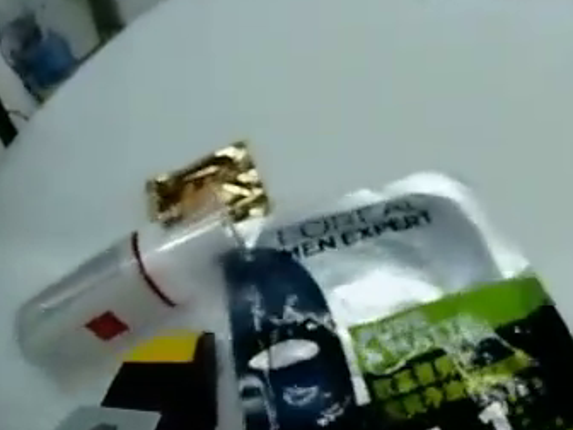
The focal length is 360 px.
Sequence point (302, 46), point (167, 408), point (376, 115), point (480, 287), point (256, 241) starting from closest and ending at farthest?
point (167, 408) → point (480, 287) → point (256, 241) → point (376, 115) → point (302, 46)

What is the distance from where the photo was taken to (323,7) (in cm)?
35.4

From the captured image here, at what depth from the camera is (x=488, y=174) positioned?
6.22 inches

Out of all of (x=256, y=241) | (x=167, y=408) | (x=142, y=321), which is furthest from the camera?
(x=256, y=241)

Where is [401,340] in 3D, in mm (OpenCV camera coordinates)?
(38, 44, 116)

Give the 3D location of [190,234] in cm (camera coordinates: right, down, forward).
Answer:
(-3.9, 0.8, 14.2)

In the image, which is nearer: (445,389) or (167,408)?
(167,408)

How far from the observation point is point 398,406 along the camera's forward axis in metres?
0.10

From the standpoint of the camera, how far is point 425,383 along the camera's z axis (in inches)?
4.08

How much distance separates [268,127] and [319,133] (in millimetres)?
35

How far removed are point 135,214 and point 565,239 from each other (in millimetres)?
220

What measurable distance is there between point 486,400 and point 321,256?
85 millimetres

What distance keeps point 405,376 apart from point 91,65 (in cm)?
49.1

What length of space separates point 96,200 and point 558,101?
1.026 feet

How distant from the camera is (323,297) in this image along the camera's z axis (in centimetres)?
13.6

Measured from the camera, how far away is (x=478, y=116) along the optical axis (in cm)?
18.7

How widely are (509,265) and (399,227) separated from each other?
49 mm

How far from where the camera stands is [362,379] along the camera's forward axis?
0.364 ft

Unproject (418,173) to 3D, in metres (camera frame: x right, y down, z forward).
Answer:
(0.065, -0.020, 0.169)

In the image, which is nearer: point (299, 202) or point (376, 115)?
point (299, 202)

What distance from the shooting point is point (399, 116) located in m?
0.20

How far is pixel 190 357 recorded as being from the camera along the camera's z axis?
0.10 meters

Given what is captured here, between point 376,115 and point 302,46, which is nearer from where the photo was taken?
point 376,115
